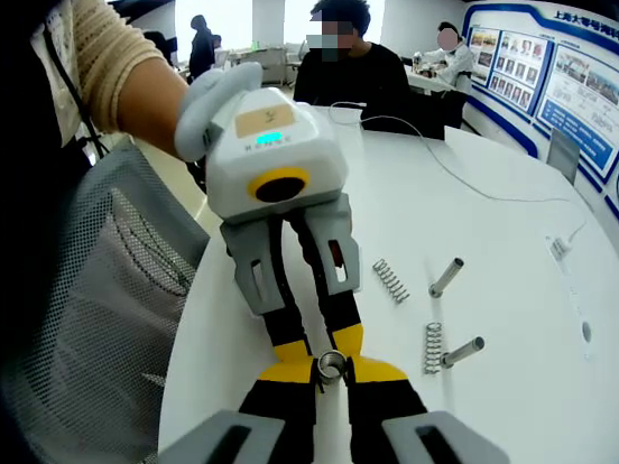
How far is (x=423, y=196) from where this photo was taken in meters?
0.346

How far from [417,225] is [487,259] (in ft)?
0.376

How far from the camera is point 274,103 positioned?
9.6 centimetres

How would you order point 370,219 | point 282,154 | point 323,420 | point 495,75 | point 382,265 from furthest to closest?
point 495,75 > point 370,219 > point 382,265 > point 323,420 > point 282,154

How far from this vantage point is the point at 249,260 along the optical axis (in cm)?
14.3

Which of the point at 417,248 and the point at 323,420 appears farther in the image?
the point at 417,248

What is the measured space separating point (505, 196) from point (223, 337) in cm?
55.0

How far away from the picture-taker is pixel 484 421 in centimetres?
12.2

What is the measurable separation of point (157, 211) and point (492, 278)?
1.376ft

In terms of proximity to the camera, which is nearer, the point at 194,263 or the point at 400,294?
the point at 400,294

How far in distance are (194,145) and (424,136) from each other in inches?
23.10

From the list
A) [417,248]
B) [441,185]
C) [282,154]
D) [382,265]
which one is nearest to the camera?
[282,154]

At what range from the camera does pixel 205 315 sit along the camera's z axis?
21.4 centimetres

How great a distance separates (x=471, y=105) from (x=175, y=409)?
14.058 ft

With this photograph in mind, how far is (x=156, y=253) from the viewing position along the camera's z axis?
0.296 meters

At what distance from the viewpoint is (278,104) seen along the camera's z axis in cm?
9.6

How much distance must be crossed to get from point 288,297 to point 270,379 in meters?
0.073

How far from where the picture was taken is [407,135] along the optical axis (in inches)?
20.58

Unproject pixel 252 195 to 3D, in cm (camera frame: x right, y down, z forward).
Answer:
(-2.6, -1.7, 10.7)

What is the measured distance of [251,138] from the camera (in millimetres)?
89

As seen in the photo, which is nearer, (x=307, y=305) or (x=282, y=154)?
(x=282, y=154)

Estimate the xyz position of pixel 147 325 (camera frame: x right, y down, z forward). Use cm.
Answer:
(-21.2, 11.4, 23.4)

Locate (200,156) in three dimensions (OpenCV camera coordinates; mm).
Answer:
(-57, -39, 108)
